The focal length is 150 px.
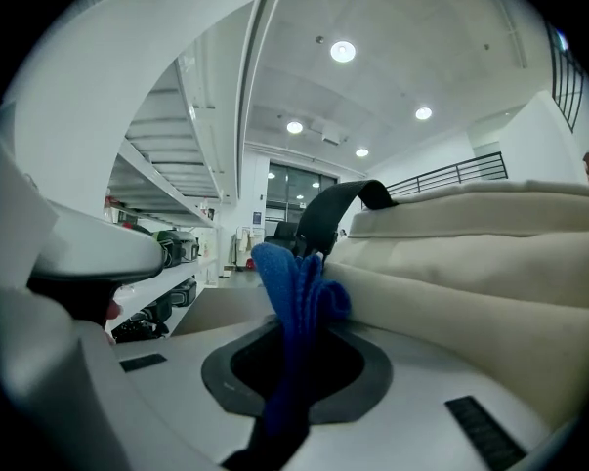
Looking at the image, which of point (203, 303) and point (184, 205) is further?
point (184, 205)

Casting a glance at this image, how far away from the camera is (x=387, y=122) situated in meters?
4.274

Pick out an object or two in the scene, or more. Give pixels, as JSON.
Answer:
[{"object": "cloth", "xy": [295, 293]}, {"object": "cream fabric", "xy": [473, 253]}]

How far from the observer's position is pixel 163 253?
2.558ft

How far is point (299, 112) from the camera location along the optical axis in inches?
180.04

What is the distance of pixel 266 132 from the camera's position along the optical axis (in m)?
5.417

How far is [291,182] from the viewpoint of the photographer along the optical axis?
6.372 meters

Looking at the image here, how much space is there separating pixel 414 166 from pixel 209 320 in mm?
7108

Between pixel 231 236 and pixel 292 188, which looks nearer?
pixel 231 236

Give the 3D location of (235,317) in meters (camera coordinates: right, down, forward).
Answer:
(-0.126, 0.172, 0.276)

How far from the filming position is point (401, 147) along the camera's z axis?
499.4 centimetres

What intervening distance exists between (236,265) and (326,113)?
253.36 inches

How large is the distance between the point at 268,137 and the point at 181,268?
6244mm

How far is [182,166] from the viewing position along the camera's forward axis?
41.97 inches

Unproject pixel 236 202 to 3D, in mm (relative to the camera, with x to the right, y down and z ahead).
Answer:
(-2005, -1144, 4908)

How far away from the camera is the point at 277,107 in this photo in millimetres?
4343

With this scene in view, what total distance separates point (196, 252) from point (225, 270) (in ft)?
12.974

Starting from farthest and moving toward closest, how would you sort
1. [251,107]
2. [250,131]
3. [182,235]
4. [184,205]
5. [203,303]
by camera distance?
[250,131] > [251,107] > [182,235] > [184,205] > [203,303]
